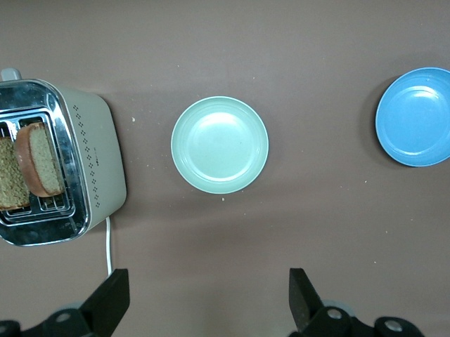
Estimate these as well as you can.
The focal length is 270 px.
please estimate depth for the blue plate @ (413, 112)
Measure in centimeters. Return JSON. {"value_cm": 56.2}
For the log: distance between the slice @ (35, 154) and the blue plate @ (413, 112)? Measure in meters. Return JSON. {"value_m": 0.681}
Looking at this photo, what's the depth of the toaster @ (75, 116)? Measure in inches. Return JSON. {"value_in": 16.4}
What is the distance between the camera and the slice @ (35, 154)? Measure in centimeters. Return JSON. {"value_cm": 36.2}
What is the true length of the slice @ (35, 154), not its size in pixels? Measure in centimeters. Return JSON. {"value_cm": 10.0}
